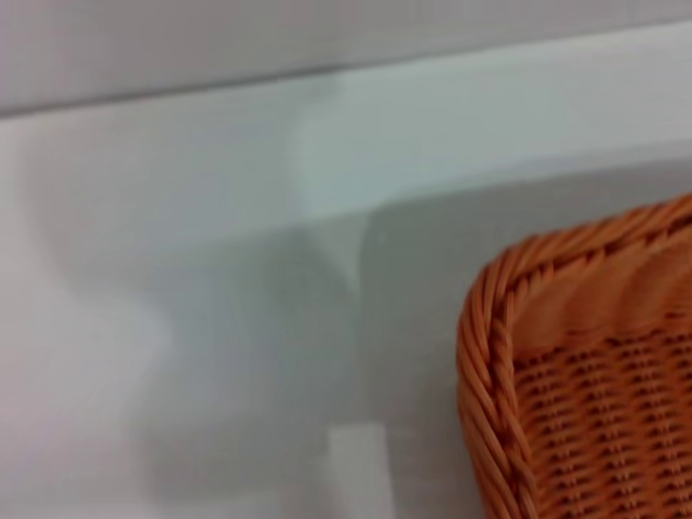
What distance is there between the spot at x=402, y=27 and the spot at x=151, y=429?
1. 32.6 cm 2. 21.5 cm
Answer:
2.
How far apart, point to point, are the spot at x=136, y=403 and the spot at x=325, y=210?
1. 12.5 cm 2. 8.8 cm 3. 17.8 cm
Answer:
1.
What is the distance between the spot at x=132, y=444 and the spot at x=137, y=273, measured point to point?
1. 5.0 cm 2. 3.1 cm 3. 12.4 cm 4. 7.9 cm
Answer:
4.
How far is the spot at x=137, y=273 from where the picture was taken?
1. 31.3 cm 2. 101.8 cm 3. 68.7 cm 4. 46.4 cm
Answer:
1.
